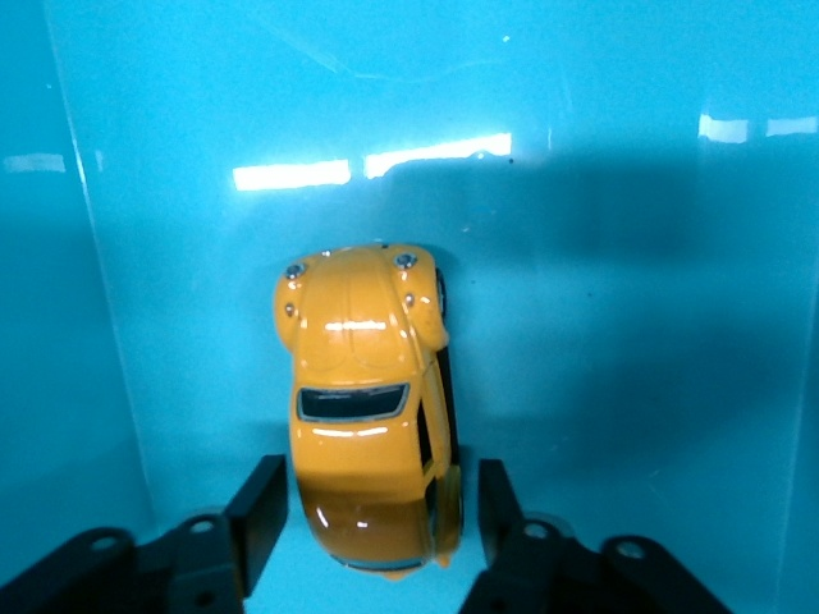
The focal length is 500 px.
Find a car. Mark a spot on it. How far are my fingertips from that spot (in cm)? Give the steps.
Where the fingertips would meet: at (382, 499), depth: about 16.4 cm
Car: at (365, 398), depth: about 12.5 cm
Forward = object depth - fingertip depth = 12.5 - 16.4 = -3.9 cm
Right of the fingertips: about -0.2 cm
Down from the fingertips: about -4.1 cm
Distance = sqrt(forward^2 + right^2 + down^2) = sqrt((-3.9)^2 + (-0.2)^2 + (-4.1)^2) = 5.7 cm
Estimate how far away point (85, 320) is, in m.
0.163
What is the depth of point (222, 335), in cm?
17.0
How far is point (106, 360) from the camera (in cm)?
17.1
